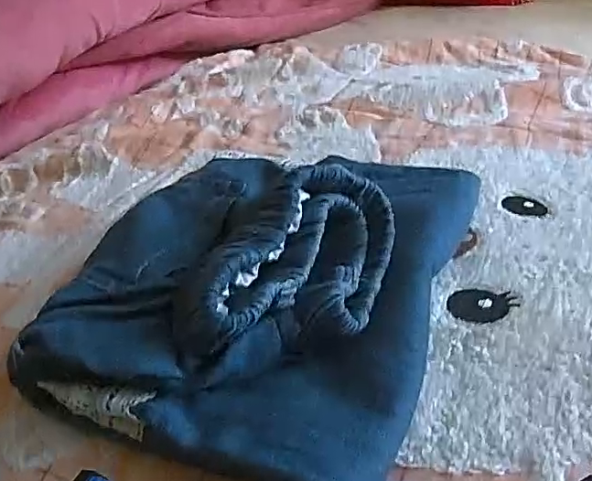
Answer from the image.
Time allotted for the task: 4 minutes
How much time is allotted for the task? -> The time allotted for the task is 4 minutes.
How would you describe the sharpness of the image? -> Slightly soft and grainy
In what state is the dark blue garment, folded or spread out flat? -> Folded
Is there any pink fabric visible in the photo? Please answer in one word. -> Yes
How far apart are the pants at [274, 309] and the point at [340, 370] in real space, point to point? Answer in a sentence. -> The Euclidean distance from the pants at [274, 309] to the point at [340, 370] measures 0.036m.
